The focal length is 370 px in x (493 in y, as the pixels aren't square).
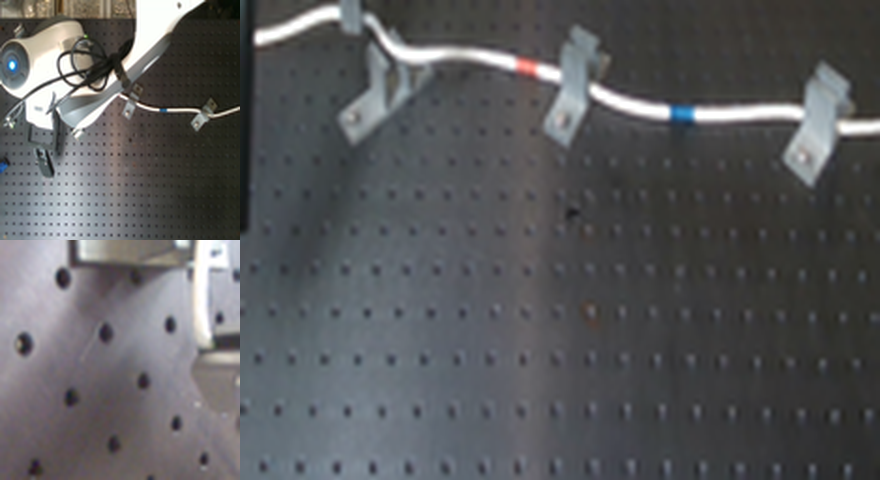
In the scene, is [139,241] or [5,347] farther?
[139,241]

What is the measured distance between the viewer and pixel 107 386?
0.489ft

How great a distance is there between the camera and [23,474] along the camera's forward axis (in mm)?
129

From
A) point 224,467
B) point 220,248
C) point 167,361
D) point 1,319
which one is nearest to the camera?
point 1,319

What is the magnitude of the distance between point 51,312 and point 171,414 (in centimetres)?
6.7

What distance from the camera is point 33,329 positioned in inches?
5.19

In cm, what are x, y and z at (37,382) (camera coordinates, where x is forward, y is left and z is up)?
(13.2, 3.0, -0.6)

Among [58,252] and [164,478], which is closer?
[58,252]

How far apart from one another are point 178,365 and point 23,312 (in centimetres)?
7.5

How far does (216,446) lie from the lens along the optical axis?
0.18m

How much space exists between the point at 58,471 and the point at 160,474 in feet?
0.17

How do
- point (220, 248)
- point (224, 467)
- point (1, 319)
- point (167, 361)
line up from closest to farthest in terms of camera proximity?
1. point (1, 319)
2. point (220, 248)
3. point (167, 361)
4. point (224, 467)

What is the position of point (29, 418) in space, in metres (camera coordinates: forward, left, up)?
(0.131, 0.032, -0.016)

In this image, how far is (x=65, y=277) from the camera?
0.471ft

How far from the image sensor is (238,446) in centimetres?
19.5

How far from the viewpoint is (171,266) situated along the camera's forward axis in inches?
6.59

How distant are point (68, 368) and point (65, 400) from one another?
0.047ft

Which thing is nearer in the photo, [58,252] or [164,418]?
[58,252]

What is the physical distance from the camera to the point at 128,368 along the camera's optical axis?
15.5 cm

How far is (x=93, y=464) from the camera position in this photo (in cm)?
14.5

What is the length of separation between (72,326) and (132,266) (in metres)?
0.03

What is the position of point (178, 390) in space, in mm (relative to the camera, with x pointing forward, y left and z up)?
(170, -27, -10)

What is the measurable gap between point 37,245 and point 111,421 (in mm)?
60
